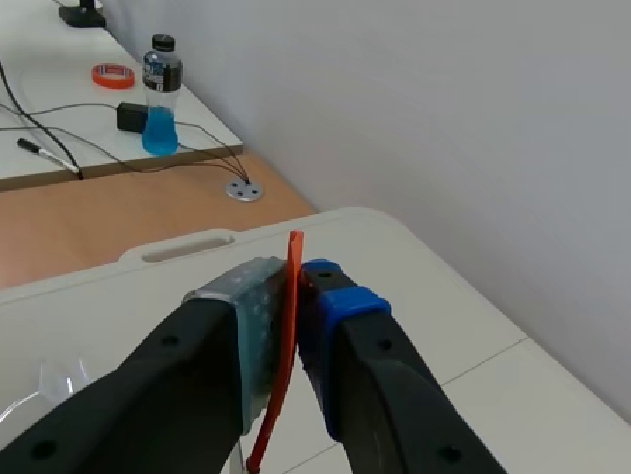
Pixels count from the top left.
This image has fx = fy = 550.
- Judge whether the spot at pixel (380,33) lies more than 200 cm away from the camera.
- no
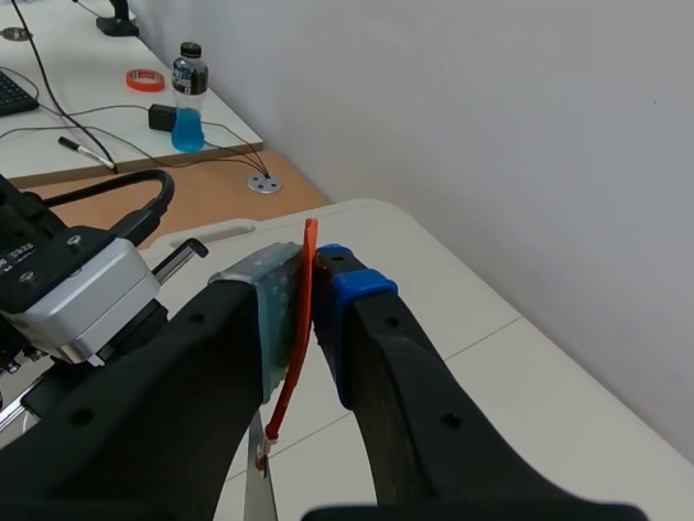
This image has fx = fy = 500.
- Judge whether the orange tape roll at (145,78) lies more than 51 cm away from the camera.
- yes
